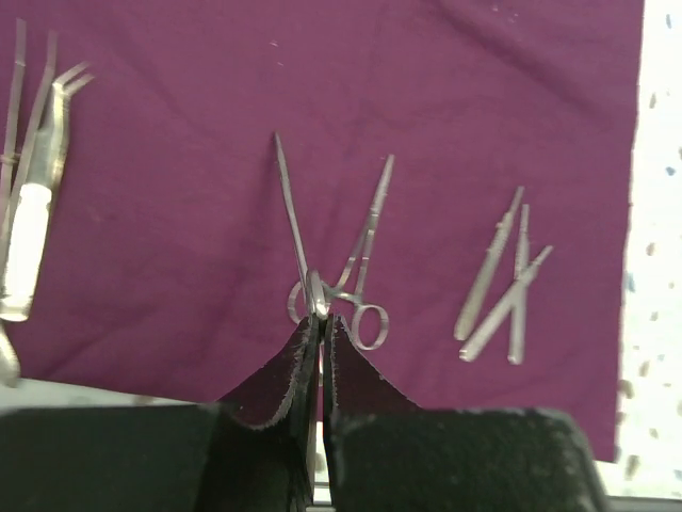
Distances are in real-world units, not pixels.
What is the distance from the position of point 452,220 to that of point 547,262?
0.10 m

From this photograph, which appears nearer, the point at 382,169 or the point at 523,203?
the point at 382,169

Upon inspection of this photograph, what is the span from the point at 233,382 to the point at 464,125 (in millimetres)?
240

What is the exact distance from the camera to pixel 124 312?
196mm

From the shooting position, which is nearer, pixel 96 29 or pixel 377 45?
pixel 96 29

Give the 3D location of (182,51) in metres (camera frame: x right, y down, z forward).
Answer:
(-0.089, -0.112, 0.221)

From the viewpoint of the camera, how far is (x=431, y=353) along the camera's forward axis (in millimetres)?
275

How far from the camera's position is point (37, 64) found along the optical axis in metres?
0.19

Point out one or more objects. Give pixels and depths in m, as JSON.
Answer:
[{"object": "forceps", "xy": [291, 203], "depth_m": 0.240}]

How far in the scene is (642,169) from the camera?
421mm

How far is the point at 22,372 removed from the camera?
17.6 cm

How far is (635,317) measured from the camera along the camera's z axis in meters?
0.39

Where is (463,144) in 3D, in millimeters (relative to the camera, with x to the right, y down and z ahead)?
(85, -85, 308)

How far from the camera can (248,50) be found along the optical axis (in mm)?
239

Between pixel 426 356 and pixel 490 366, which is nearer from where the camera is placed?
pixel 426 356

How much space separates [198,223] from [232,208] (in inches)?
0.78

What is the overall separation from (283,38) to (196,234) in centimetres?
13.1

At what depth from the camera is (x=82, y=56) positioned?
199mm
